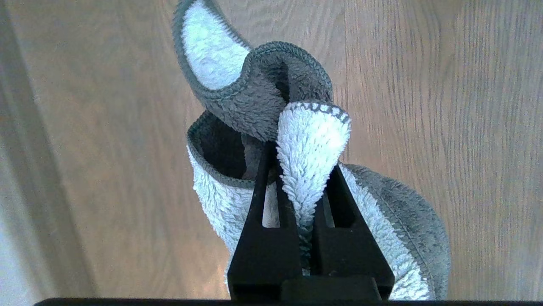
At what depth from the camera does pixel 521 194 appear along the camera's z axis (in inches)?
14.30

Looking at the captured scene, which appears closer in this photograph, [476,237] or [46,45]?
[46,45]

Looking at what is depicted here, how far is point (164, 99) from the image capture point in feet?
1.054

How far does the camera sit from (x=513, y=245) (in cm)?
38.5

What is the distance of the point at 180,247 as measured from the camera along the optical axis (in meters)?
0.372

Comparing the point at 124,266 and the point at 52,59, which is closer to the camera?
the point at 52,59

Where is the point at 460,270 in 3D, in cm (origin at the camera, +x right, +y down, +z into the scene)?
(27.3, 16.4, 39.6)

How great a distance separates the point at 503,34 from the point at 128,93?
44.0 cm

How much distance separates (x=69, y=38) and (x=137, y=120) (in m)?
0.109

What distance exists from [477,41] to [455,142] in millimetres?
119

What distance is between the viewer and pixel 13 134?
300 millimetres

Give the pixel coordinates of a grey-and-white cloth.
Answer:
(312, 144)

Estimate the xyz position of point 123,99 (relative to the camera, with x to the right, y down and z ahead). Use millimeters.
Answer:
(-172, -66, 317)

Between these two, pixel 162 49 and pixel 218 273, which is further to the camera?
pixel 218 273

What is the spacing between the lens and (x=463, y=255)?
38.8cm

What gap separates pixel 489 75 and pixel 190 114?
1.187 feet

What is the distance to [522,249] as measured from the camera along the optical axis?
387mm

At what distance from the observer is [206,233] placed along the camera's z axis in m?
0.367
